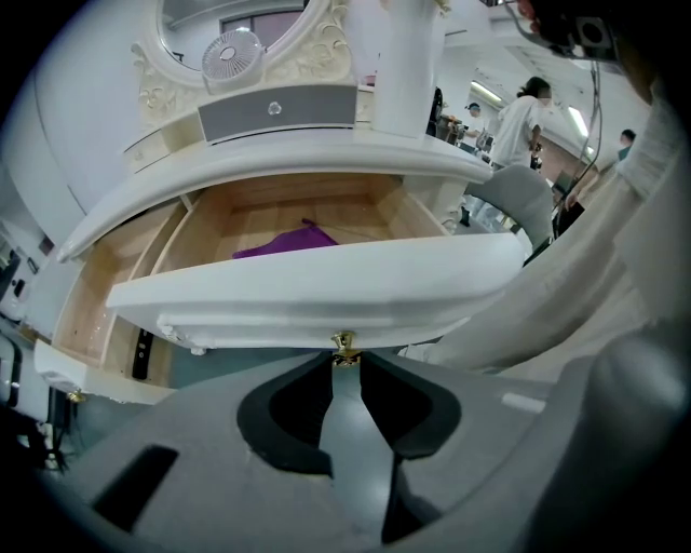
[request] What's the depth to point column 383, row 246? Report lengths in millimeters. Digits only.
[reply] 99
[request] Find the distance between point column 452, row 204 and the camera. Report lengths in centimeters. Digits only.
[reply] 25.6
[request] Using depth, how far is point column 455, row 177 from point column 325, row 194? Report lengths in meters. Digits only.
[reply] 0.243
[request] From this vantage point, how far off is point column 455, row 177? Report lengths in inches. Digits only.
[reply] 8.2
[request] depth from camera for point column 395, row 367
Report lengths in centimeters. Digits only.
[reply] 7.3
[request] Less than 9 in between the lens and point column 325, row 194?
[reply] No.
